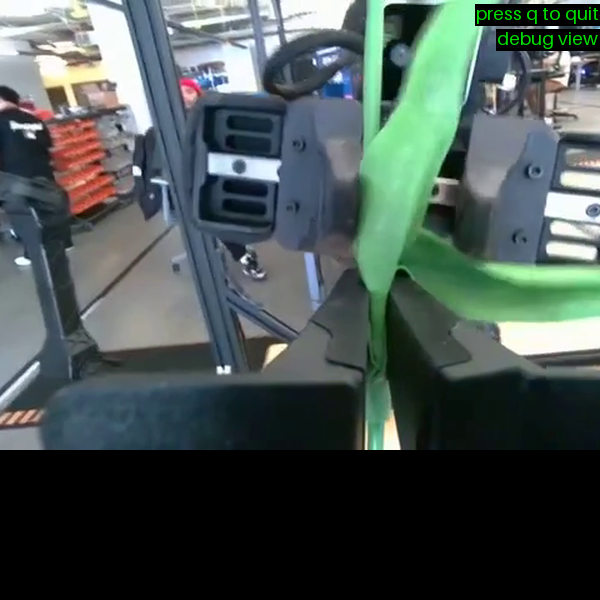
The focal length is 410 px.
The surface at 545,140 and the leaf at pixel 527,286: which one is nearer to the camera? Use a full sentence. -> Between the surface at 545,140 and the leaf at pixel 527,286, the one that comes first in depth is the leaf at pixel 527,286.
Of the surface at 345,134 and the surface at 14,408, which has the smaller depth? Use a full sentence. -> Checking the surface at 345,134 against the surface at 14,408, the one with less depth is the surface at 345,134.
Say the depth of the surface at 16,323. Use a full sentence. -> The estimated depth of the surface at 16,323 from the camera is 2.97 meters.
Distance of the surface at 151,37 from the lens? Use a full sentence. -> As far as I can tell, the surface at 151,37 is 0.48 meters from the camera.
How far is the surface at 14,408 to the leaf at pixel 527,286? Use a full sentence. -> Measured point to point, the surface at 14,408 and the leaf at pixel 527,286 are 2.61 meters apart.
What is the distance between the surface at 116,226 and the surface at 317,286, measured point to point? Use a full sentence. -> The real-world distance between the surface at 116,226 and the surface at 317,286 is approximately 3.60 meters.
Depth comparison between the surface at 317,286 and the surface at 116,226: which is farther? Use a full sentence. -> Of the surface at 317,286 and the surface at 116,226, the one with the larger depth is the surface at 116,226.
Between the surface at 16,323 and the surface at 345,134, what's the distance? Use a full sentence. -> The Euclidean distance from the surface at 16,323 to the surface at 345,134 measures 3.53 meters.
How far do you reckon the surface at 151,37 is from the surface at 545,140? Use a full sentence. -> Going straight from the surface at 151,37 to the surface at 545,140 covers 0.46 meters.
